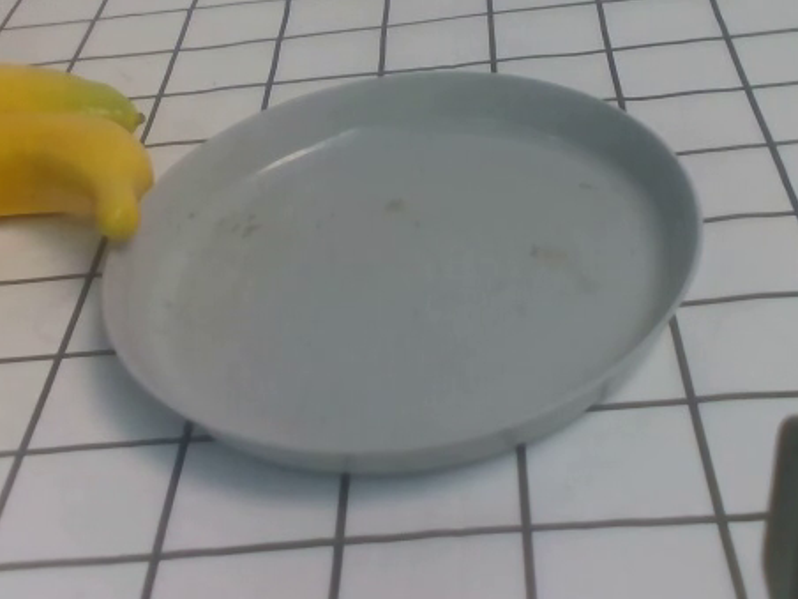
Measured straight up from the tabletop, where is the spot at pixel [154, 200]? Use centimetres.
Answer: 2.0
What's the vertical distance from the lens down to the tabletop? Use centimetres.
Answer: 22.7
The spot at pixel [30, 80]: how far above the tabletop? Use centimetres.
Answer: 3.4
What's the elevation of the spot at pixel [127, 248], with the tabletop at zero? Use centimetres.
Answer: 1.8
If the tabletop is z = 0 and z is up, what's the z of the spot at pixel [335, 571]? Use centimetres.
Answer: 0.0
